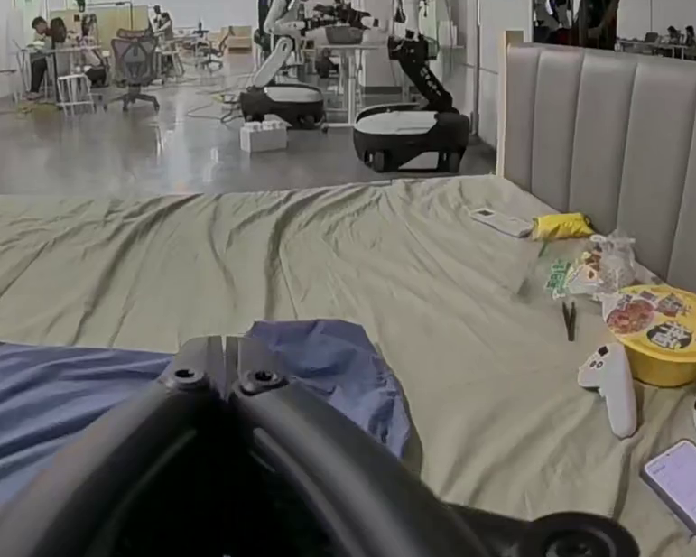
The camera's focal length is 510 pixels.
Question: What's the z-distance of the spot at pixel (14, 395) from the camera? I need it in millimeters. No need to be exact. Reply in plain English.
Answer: It's roughly 505 mm from the lens.

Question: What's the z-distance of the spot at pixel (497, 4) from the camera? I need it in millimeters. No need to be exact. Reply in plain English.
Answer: It's roughly 2903 mm from the lens.

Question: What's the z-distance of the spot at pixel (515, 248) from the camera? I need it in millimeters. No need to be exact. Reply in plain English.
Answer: It's roughly 940 mm from the lens.

